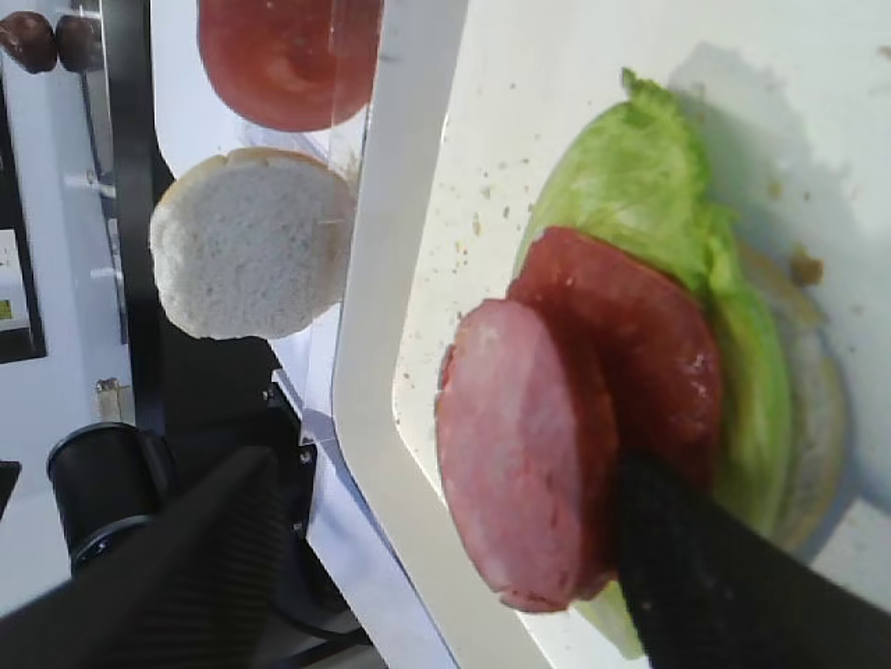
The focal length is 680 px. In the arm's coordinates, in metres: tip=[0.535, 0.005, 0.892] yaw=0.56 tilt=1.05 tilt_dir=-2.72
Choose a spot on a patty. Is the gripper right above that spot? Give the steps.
Patty: at (521, 445)
Where the gripper would land: (495, 440)
Gap right in the image ~ 0.007 m
Gap up in the image ~ 0.002 m
Image right, in the arm's axes = (cos(yaw), sin(yaw)) = (cos(0.56), sin(0.56)) = (0.847, 0.531)
Image up, in the arm's axes = (-sin(yaw), cos(yaw)) = (-0.531, 0.847)
Move = gap right * image right + gap up * image up = 0.007 * (0.847, 0.531) + 0.002 * (-0.531, 0.847) = (0.005, 0.005) m
Target = tip + move = (0.535, 0.005) + (0.005, 0.005) = (0.540, 0.010) m
Distance to move = sqrt(0.005**2 + 0.005**2) = 0.007 m
Lined up (within 0.02 m)? 0.007 < 0.02, so yes
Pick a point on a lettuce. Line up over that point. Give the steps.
Lettuce: at (656, 181)
Where the gripper would land: (495, 440)
Gap right in the image ~ 0.001 m
Gap up in the image ~ 0.047 m
Image right, in the arm's axes = (cos(yaw), sin(yaw)) = (cos(0.56), sin(0.56)) = (0.847, 0.531)
Image up, in the arm's axes = (-sin(yaw), cos(yaw)) = (-0.531, 0.847)
Move = gap right * image right + gap up * image up = 0.001 * (0.847, 0.531) + 0.047 * (-0.531, 0.847) = (-0.024, 0.040) m
Target = tip + move = (0.535, 0.005) + (-0.024, 0.040) = (0.511, 0.045) m
Distance to move = sqrt((-0.024)**2 + 0.040**2) = 0.047 m
Lined up to begin with (within 0.02 m)? 0.047 >= 0.02, so no
